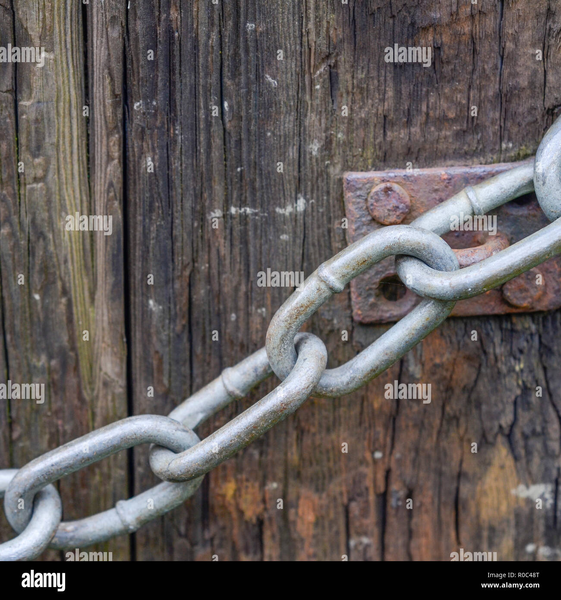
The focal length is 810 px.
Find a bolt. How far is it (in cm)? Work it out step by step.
Pixel: (524, 289)
Edge pixels: (506, 301), (543, 276)
Size in pixels = √((543 − 506)² + (301 − 276)²) = 45 px
True size ≈ 1.9 cm
Distance from the camera = focal length × true size / size in pixels = 810 × 1.9 / 45 = 34.2 cm
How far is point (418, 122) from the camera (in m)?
0.34
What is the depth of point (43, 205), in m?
0.35
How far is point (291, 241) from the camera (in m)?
0.36
